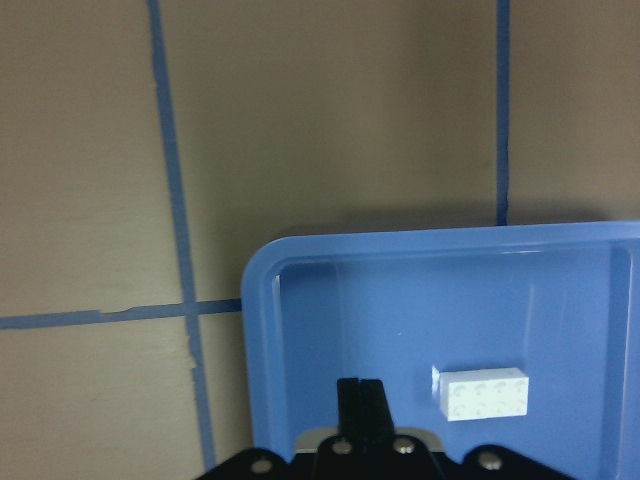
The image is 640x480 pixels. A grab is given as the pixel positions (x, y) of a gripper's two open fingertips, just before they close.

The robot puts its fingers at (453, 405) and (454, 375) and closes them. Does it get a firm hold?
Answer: No

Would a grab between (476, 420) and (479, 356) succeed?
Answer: Yes

